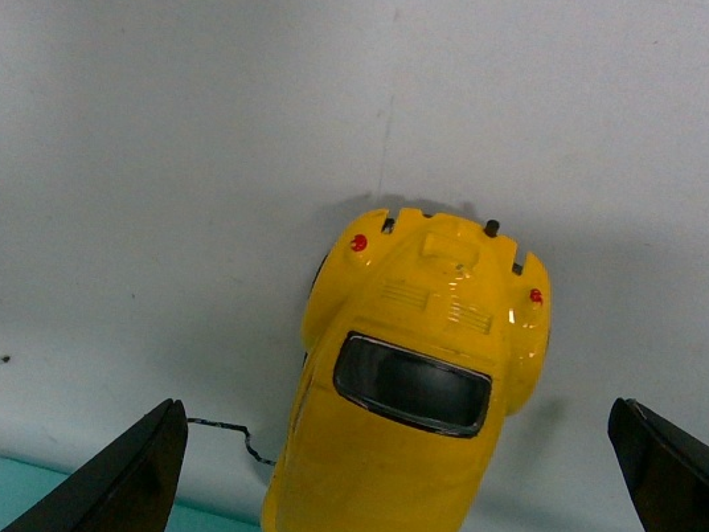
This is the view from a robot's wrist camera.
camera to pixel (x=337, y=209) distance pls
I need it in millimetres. 113 millimetres
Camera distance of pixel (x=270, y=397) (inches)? 5.5 inches
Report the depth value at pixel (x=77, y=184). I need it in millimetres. 124 millimetres
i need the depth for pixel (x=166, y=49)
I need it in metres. 0.107 metres
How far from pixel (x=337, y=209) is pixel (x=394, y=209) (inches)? 0.5 inches
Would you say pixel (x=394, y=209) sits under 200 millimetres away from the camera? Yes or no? yes
